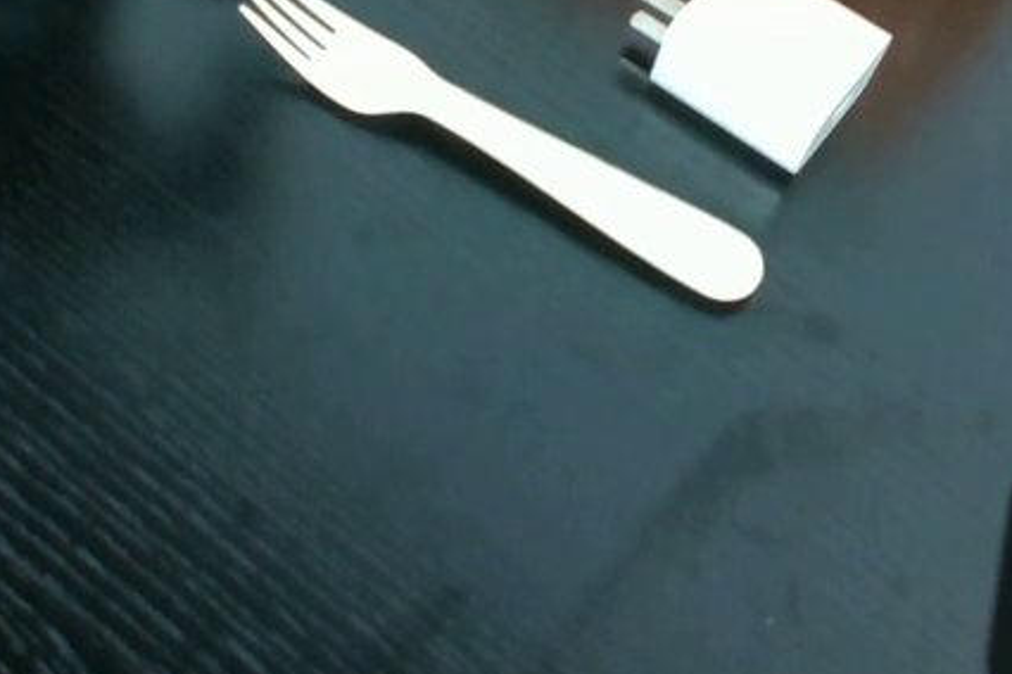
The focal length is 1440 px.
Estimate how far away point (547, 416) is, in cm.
36.4
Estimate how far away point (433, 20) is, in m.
0.429
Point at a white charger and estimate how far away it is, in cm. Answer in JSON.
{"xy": [761, 53], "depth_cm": 40.8}
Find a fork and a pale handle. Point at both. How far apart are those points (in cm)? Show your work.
Fork: at (348, 62), depth ~ 41.1 cm
Pale handle: at (713, 259), depth ~ 39.5 cm
Offset in the image plane ~ 11.7 cm
Depth offset = 41.1 - 39.5 = 1.6 cm
Distance = sqrt(offset in the image plane**2 + depth offset**2) = sqrt(11.7**2 + 1.6**2) = 11.8 cm
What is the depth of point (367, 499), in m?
0.343
